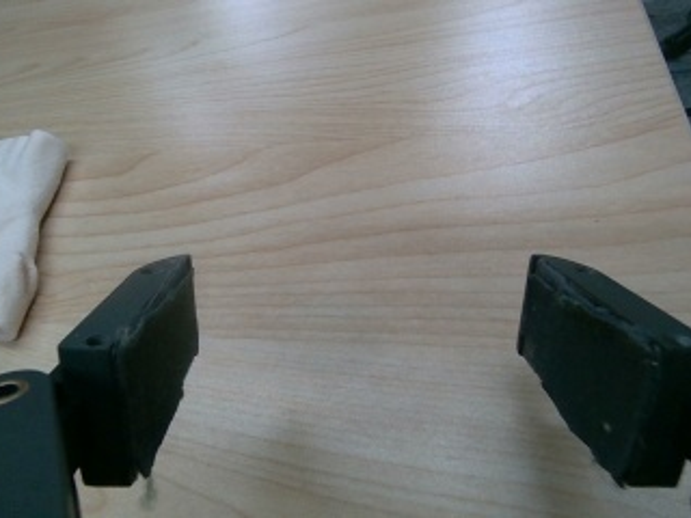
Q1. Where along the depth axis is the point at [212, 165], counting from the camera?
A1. The point at [212, 165] sits about 18.9 centimetres away.

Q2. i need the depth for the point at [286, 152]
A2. It's roughly 18.6 centimetres from the lens.

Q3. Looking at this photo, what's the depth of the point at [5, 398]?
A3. Depth: 6.2 centimetres.

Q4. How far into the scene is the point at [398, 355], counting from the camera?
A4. Approximately 12.5 centimetres.

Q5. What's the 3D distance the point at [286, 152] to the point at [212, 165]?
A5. The distance is about 3.1 centimetres.

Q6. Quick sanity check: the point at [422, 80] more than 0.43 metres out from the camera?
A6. no

